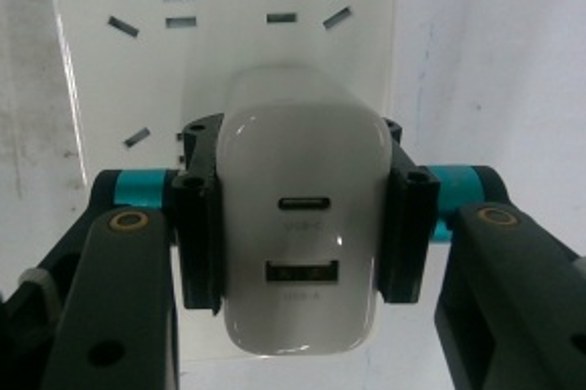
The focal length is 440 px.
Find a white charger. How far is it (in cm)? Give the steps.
Pixel: (300, 227)
Edges: (225, 211), (382, 211)
Size in pixels = 382 - 225 = 157 px
Actual size ≈ 2.8 cm
Distance = focal length · actual size / size in pixels = 440 · 2.8 / 157 = 7.8 cm
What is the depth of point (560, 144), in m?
0.160
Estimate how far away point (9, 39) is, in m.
0.134
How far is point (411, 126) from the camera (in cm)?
15.3
